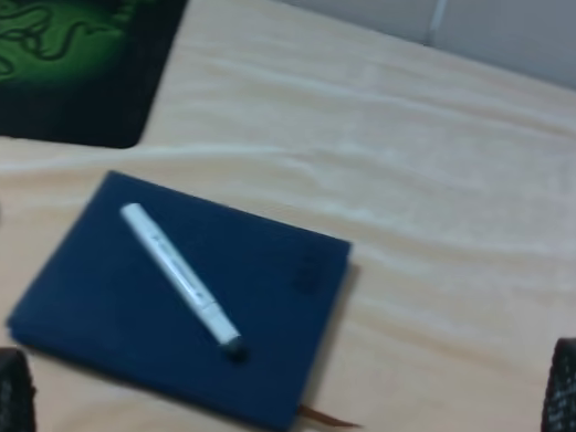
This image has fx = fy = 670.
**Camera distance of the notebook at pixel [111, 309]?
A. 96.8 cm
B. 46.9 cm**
B

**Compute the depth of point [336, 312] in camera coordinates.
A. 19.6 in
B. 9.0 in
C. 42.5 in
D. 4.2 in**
A

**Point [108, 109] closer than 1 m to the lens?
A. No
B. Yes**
B

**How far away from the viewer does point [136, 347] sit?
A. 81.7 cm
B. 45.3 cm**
B

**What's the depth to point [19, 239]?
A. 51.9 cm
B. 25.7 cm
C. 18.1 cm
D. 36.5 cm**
A

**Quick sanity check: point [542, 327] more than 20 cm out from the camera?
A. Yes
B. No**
A

